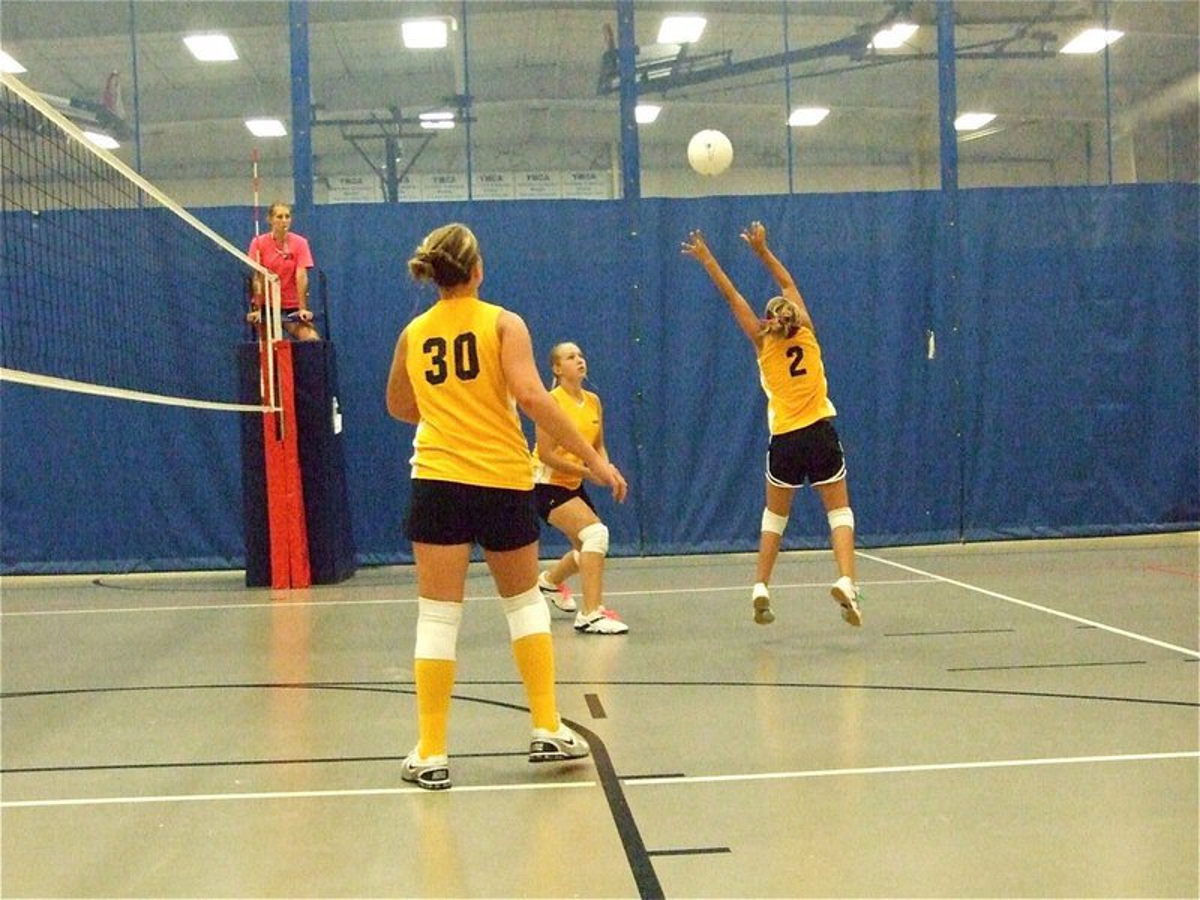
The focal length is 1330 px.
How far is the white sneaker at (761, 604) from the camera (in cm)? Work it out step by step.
Edges: (758, 583), (764, 625)
Real size across the line of sight ~ 21.6 cm
Apparent size = sqrt((764 - 758)**2 + (625 - 583)**2) = 42 px
Depth = focal length * real size / apparent size = 1330 * 21.6 / 42 = 684.0 cm
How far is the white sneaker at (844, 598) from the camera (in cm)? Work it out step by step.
Edges: (837, 579), (860, 625)
Real size across the line of sight ~ 25.0 cm
Apparent size = sqrt((860 - 837)**2 + (625 - 579)**2) = 51 px
Depth = focal length * real size / apparent size = 1330 * 25.0 / 51 = 652.0 cm
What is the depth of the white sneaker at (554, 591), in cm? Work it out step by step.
Edges: (538, 581), (576, 606)
Real size across the line of sight ~ 27.1 cm
Apparent size = sqrt((576 - 538)**2 + (606 - 581)**2) = 45 px
Depth = focal length * real size / apparent size = 1330 * 27.1 / 45 = 801.0 cm
